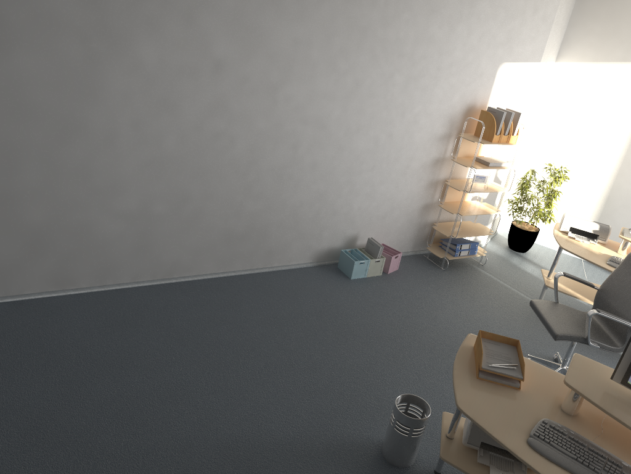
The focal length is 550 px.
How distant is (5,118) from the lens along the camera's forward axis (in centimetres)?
350

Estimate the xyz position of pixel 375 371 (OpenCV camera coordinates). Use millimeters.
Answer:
(437, 979, 3975)

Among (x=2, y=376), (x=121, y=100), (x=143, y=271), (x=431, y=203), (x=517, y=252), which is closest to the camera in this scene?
(x=2, y=376)

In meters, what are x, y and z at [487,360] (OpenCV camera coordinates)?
(0.91, 0.65, 2.91)

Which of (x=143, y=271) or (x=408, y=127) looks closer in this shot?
(x=143, y=271)

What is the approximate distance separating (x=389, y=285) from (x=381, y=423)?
190 centimetres

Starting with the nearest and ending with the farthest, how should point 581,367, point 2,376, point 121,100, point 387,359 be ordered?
point 581,367, point 2,376, point 121,100, point 387,359

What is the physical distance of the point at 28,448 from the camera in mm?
2877

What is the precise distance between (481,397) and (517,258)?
157 inches

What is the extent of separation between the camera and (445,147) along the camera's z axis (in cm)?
556

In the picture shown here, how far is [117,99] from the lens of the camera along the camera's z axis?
12.4 feet

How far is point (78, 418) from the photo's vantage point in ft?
10.2

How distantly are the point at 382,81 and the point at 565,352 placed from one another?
9.26 feet

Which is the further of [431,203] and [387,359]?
[431,203]

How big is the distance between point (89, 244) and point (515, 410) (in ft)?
10.4

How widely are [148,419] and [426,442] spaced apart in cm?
170

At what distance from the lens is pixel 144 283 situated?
449 cm

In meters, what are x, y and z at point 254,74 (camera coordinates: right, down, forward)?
(-0.47, -1.25, 4.20)

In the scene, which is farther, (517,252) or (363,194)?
(517,252)

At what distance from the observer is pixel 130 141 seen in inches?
156

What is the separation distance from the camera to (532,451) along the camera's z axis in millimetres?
2438

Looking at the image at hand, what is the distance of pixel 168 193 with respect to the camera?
428 cm

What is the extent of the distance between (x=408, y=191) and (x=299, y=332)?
2079mm
